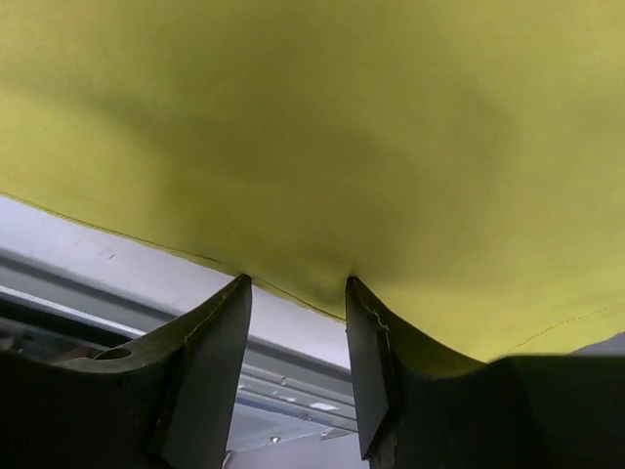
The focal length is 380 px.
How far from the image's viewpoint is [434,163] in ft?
0.356

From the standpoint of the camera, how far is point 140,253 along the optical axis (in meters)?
0.141

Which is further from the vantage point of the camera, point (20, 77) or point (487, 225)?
point (487, 225)

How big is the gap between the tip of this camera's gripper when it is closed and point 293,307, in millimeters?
23

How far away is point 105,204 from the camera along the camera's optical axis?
0.123 meters

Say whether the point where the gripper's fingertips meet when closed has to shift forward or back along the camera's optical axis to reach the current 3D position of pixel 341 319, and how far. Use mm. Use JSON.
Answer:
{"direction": "forward", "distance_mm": 25}

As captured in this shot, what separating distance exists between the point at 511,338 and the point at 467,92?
0.443 feet

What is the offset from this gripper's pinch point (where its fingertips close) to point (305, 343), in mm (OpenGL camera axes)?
(2, -37, -48)

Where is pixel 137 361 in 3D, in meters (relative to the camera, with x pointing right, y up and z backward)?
(-0.031, -0.021, -0.067)

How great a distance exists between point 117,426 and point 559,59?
111mm

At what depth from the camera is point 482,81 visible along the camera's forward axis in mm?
89

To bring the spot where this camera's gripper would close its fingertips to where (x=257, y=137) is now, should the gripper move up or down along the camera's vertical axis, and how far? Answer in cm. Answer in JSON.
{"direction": "up", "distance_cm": 4.5}

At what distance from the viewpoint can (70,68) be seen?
0.281ft

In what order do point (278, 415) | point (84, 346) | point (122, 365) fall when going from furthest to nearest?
point (278, 415) > point (84, 346) > point (122, 365)

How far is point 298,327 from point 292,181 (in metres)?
0.090

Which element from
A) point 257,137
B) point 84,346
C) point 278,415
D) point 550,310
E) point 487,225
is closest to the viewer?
point 257,137

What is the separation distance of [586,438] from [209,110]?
9.6cm

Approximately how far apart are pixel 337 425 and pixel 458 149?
0.276m

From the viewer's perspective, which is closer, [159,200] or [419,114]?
[419,114]

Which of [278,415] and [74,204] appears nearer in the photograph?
[74,204]

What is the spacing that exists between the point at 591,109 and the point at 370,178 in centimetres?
5.7

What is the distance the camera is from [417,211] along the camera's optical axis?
0.123 m

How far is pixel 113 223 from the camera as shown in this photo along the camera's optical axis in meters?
0.129

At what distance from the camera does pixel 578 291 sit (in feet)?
0.489

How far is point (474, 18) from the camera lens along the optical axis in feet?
0.257

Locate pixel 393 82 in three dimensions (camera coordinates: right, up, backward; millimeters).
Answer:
(19, 37, -90)

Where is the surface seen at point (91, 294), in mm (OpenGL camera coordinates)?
(-111, -27, -190)
